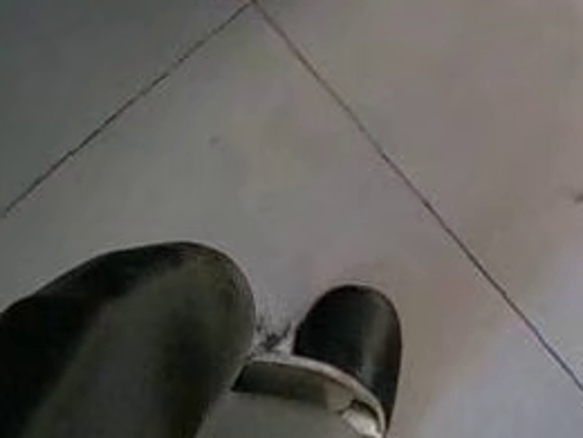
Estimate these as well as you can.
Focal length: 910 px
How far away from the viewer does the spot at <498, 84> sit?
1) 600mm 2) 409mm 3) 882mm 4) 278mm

1) 600mm

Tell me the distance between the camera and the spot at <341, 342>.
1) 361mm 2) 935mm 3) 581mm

3) 581mm

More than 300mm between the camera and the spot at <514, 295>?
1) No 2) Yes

2) Yes

